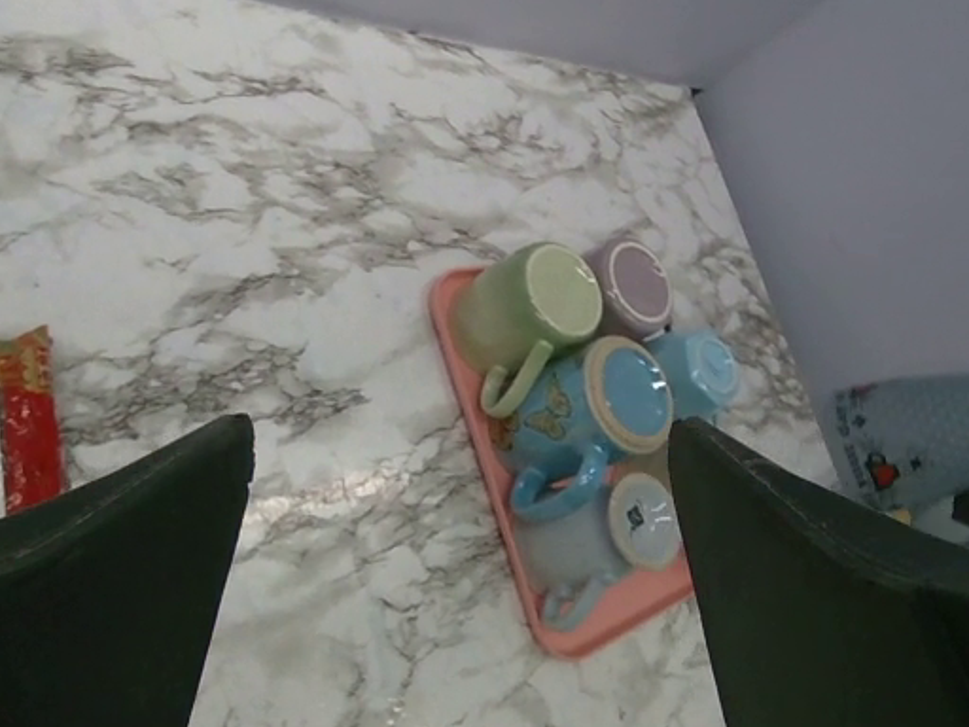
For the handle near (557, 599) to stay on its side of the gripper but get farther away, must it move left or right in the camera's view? right
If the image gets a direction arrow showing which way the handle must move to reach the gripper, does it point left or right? left
